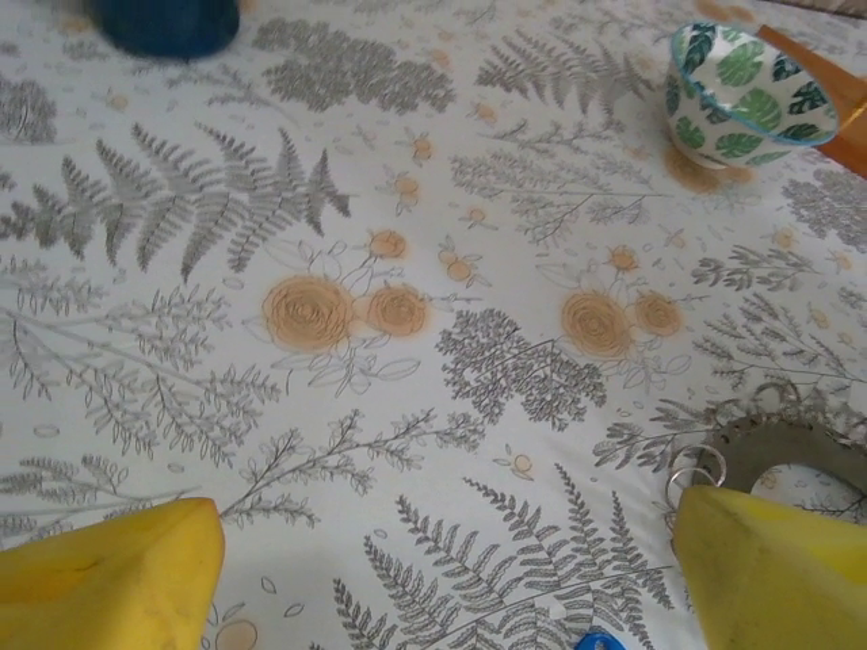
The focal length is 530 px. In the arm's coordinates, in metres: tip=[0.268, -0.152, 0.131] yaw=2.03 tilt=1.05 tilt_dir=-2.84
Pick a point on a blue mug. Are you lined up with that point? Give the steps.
Blue mug: pixel (184, 30)
Going straight down, the gripper lands at: (360, 594)
Error right in the image ~ -0.120 m
Error up in the image ~ 0.269 m
Image right, in the arm's axes = (cos(yaw), sin(yaw)) = (cos(2.03), sin(2.03)) = (-0.443, 0.896)
Image up, in the arm's axes = (-sin(yaw), cos(yaw)) = (-0.896, -0.443)
Move = error right * image right + error up * image up = -0.120 * (-0.443, 0.896) + 0.269 * (-0.896, -0.443) = (-0.188, -0.227) m
New position = tip + move = (0.268, -0.152) + (-0.188, -0.227) = (0.080, -0.379) m
Distance to move = sqrt((-0.188)**2 + (-0.227)**2) = 0.295 m
Lined up (within 0.02 m)? 0.295 >= 0.02, so no
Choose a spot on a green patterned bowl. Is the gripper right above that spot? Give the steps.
Green patterned bowl: pixel (741, 102)
Going straight down, the gripper lands at: (360, 594)
Error right in the image ~ 0.259 m
Error up in the image ~ 0.335 m
Image right, in the arm's axes = (cos(yaw), sin(yaw)) = (cos(2.03), sin(2.03)) = (-0.443, 0.896)
Image up, in the arm's axes = (-sin(yaw), cos(yaw)) = (-0.896, -0.443)
Move = error right * image right + error up * image up = 0.259 * (-0.443, 0.896) + 0.335 * (-0.896, -0.443) = (-0.415, 0.084) m
New position = tip + move = (0.268, -0.152) + (-0.415, 0.084) = (-0.147, -0.068) m
Distance to move = sqrt((-0.415)**2 + 0.084**2) = 0.423 m
Lined up (within 0.02 m)? 0.423 >= 0.02, so no
